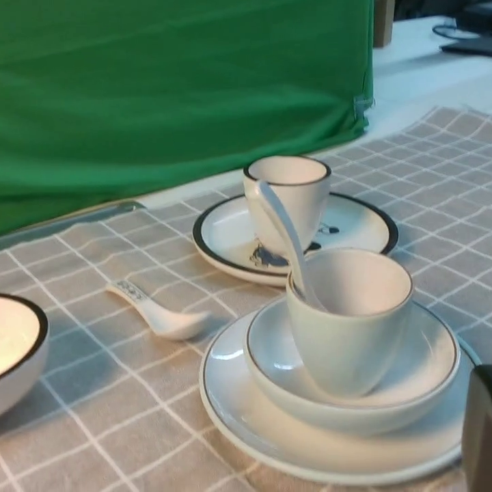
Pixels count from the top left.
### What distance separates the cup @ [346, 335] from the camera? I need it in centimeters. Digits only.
34.0

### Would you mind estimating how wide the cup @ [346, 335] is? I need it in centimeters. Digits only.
6.7

